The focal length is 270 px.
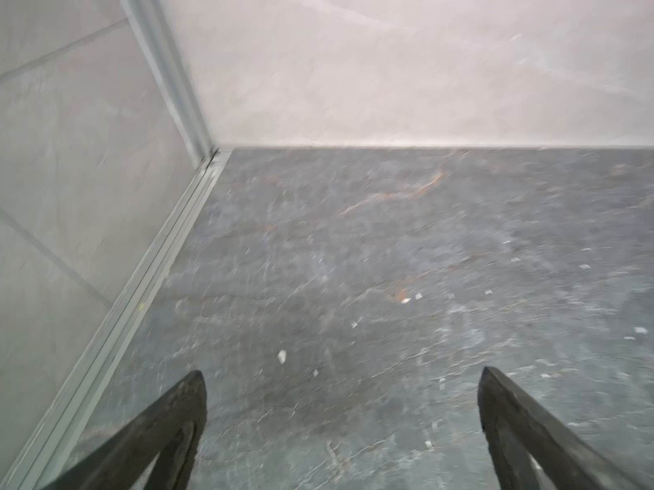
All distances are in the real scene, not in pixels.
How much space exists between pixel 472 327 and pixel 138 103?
48.4 centimetres

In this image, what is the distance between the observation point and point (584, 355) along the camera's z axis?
0.235m

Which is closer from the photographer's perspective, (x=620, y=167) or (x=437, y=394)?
(x=437, y=394)

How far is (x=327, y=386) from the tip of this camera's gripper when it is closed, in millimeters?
162

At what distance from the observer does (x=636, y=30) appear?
1.141 ft

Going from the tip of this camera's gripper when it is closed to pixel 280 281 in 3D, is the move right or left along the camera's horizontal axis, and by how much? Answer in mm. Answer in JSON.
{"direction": "left", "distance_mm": 57}

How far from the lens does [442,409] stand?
22.3 cm

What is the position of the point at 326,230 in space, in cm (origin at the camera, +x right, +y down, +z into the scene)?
(0.0, -1.9, 36.2)

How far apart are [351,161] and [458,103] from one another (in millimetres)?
191

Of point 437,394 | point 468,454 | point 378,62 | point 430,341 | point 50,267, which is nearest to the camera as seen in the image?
point 468,454

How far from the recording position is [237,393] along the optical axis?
24.7 cm

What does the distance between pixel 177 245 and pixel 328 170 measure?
244 mm

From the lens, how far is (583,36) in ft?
1.171

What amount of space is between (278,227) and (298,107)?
0.211m

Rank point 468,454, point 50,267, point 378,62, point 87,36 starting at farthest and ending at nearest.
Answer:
point 378,62, point 87,36, point 50,267, point 468,454

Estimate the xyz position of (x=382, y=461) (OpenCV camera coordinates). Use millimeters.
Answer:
(42, 150, 207)

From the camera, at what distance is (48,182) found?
0.925 ft

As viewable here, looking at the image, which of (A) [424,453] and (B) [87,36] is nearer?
(A) [424,453]

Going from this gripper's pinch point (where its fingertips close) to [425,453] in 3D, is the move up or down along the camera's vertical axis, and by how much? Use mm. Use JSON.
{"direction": "down", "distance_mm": 98}

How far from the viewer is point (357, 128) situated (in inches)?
18.24

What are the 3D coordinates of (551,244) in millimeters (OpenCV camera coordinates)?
(271, -1, 315)

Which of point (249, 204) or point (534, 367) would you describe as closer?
point (534, 367)

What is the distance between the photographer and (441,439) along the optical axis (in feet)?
0.690

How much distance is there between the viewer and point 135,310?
0.321 meters

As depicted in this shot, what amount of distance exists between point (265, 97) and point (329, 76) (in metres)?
0.113

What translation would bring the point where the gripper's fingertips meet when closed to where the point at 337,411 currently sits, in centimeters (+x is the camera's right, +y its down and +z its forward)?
(0.4, 8.0, 13.4)

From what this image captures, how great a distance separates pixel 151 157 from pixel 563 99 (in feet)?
2.074
